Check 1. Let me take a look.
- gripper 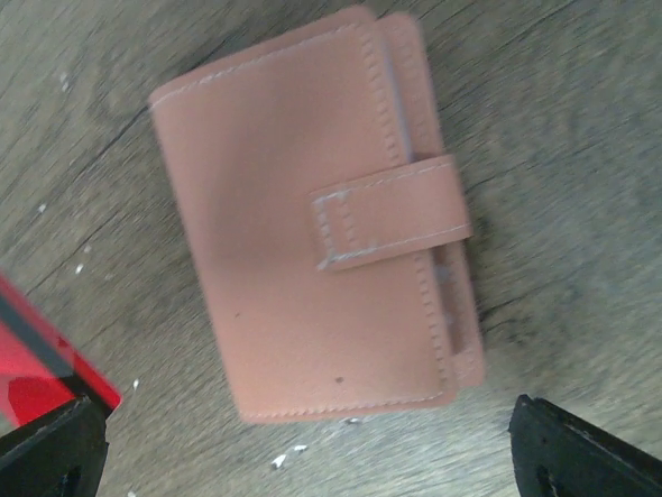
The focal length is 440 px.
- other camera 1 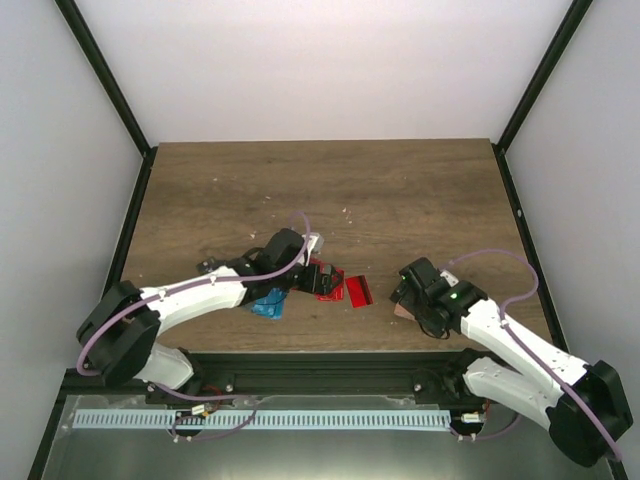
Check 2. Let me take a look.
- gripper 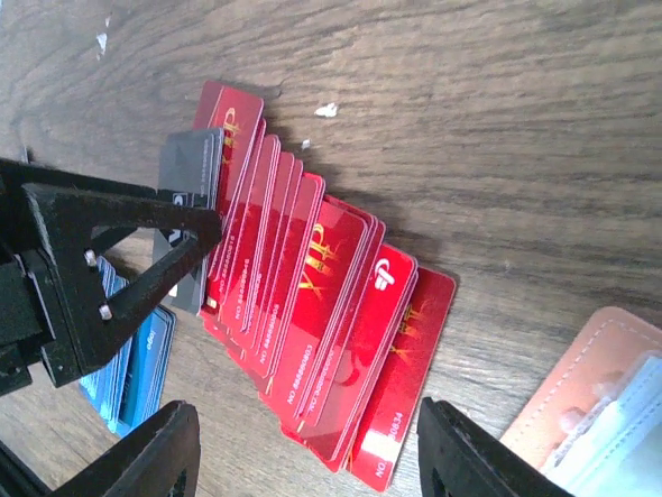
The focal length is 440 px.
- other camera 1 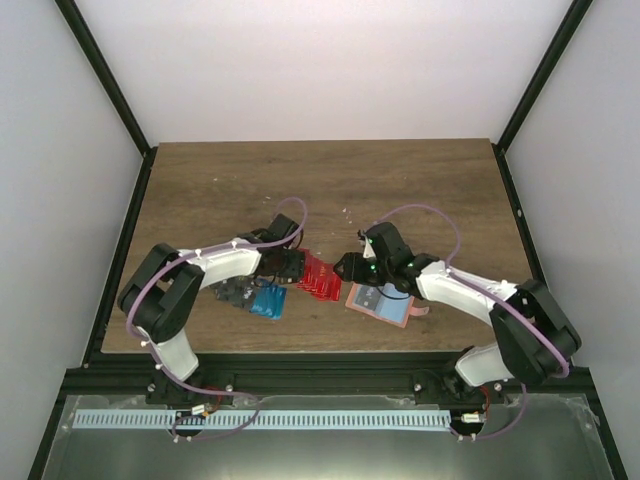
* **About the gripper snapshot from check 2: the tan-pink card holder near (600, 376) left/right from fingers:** right: 8 cm
